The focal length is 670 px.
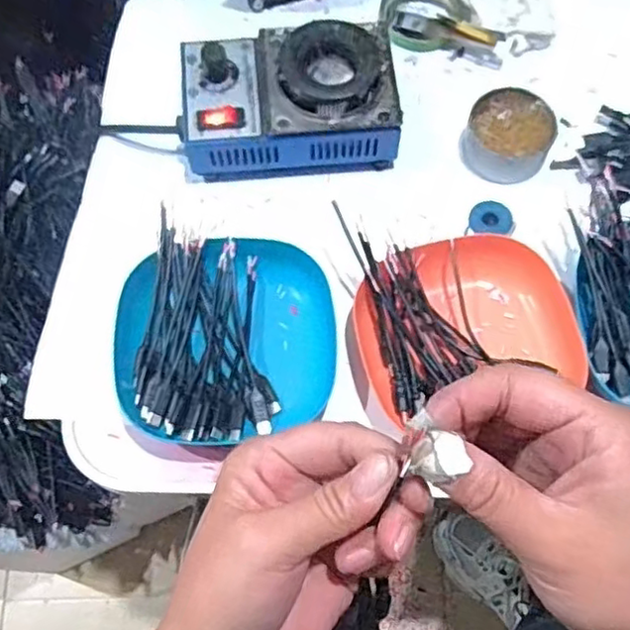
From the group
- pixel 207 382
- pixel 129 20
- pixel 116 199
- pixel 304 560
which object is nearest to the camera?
pixel 304 560

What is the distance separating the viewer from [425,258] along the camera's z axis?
46.1 cm

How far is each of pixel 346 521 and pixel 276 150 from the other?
322 millimetres

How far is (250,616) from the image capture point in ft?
0.75

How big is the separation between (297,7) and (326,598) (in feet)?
1.61

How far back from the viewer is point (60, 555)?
30.91 inches

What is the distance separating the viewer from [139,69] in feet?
1.88

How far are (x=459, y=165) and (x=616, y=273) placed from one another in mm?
142

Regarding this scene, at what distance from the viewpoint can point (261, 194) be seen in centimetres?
51.2

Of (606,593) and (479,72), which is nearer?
(606,593)

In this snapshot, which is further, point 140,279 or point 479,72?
point 479,72

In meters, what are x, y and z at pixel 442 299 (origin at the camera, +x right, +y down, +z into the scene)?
(0.088, -0.008, 0.462)

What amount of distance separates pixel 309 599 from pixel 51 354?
279mm

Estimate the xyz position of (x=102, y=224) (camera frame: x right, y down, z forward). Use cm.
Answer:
(-15.1, -6.1, 50.6)

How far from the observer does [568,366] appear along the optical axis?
0.42 meters

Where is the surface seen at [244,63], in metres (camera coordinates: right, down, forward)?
(-0.048, -0.172, 0.511)

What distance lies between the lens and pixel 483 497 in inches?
8.57

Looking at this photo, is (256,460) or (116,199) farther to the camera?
(116,199)

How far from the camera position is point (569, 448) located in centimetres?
22.4

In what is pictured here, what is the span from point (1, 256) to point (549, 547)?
719 millimetres

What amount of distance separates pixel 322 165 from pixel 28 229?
428 mm

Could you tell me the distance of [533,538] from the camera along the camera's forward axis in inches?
8.41

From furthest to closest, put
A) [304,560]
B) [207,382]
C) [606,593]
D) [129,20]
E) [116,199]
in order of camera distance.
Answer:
1. [129,20]
2. [116,199]
3. [207,382]
4. [304,560]
5. [606,593]
